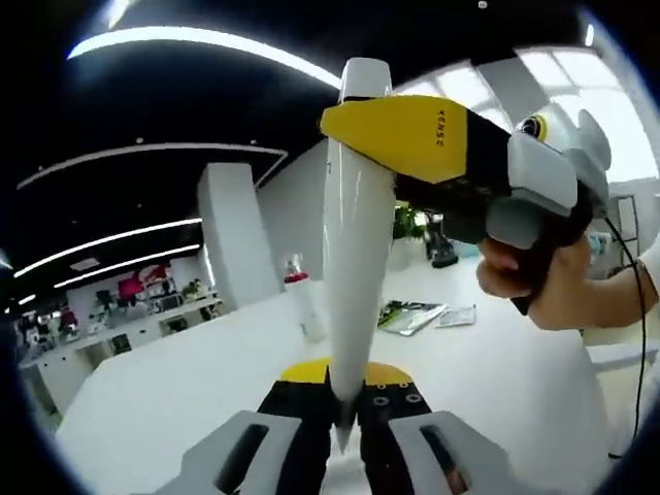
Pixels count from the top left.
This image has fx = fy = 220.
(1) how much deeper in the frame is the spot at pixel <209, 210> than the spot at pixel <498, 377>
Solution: The spot at pixel <209, 210> sits 2.384 metres further back.
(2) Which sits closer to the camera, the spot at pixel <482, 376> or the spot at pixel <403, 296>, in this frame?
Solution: The spot at pixel <482, 376>, I think.
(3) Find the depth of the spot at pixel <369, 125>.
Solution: I'd estimate 0.063 metres.
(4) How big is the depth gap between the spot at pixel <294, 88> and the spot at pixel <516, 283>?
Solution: Roughly 1.733 metres.
